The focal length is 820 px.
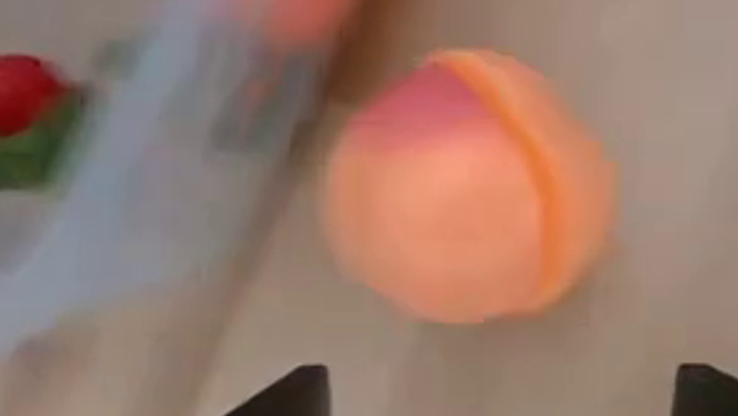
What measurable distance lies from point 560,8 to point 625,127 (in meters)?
0.032

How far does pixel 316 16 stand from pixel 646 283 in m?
0.093

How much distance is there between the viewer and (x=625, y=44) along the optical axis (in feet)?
0.605

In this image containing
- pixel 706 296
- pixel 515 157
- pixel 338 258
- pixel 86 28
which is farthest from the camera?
pixel 86 28

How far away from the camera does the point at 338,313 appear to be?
0.631 ft

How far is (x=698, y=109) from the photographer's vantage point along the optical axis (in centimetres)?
17.8

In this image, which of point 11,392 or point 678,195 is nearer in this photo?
point 678,195

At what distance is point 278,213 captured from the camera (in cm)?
20.0

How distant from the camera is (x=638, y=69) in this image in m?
0.183

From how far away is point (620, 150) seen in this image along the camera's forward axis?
181 millimetres

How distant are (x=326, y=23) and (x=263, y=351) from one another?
0.077 m

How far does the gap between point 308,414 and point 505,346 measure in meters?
0.099

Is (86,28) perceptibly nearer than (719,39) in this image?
No

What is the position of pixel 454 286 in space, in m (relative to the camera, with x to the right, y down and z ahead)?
(0.017, 0.015, 0.156)

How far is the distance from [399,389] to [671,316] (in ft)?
0.208

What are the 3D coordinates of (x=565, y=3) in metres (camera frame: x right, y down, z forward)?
(0.046, -0.047, 0.189)

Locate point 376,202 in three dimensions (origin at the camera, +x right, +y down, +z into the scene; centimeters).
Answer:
(0.2, -0.1, 15.7)

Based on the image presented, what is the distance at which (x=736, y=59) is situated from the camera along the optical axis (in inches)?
6.98

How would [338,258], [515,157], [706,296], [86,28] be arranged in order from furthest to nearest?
[86,28], [338,258], [706,296], [515,157]

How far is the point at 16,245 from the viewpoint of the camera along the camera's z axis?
8.49 inches

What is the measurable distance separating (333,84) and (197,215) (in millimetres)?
45

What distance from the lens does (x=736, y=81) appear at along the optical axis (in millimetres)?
177

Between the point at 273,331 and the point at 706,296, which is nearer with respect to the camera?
the point at 706,296
